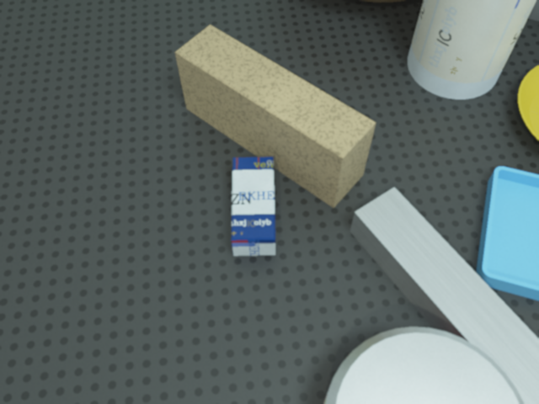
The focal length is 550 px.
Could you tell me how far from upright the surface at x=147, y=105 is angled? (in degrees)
around 90°
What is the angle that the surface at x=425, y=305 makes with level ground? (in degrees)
around 90°
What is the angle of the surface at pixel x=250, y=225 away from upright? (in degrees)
around 90°
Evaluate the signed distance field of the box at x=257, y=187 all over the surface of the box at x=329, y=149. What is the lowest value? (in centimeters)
around 0.4 cm
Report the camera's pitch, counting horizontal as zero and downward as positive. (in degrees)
around 59°
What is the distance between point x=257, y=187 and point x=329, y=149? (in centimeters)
around 4.8 cm
